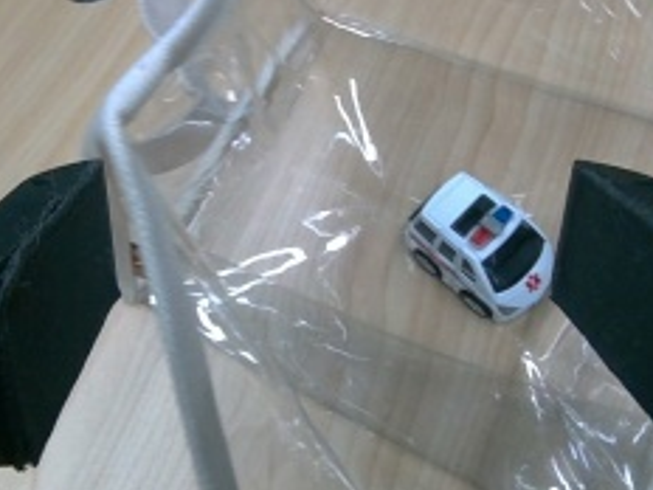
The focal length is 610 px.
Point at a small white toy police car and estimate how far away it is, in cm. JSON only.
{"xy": [479, 243], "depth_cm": 24.7}
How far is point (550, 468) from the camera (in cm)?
24.6
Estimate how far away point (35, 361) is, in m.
0.077
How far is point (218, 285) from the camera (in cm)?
30.4
